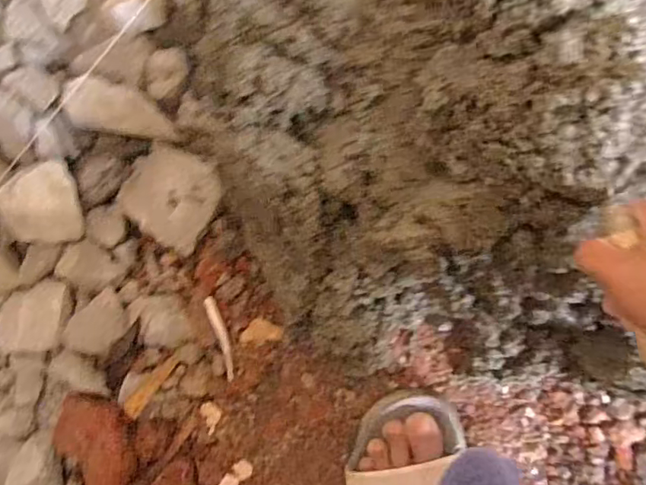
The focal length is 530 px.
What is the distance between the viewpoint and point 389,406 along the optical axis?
534mm

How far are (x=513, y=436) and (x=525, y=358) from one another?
8.1 cm

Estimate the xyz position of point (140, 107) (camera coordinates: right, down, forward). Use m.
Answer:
(-0.176, -0.130, 0.482)

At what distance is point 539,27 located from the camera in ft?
1.363

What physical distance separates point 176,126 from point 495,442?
0.430 meters

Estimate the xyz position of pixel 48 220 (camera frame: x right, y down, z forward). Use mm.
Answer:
(-263, -21, 470)

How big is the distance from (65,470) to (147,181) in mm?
330

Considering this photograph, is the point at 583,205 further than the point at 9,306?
No

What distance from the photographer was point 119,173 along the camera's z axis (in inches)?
20.31

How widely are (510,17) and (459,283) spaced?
8.72 inches

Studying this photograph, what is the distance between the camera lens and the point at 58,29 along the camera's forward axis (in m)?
0.469

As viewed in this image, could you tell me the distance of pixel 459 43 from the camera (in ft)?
1.417

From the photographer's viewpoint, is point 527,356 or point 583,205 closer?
point 583,205

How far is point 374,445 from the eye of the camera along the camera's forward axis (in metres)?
0.529

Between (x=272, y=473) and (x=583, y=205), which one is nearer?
(x=583, y=205)

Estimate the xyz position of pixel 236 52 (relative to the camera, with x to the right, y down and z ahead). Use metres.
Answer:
(-0.075, -0.162, 0.438)

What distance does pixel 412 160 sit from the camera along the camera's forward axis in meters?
0.466

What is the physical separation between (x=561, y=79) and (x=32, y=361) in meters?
0.566

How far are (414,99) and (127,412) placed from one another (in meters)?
0.402

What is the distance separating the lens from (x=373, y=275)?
0.473 metres

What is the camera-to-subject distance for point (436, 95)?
0.438 metres
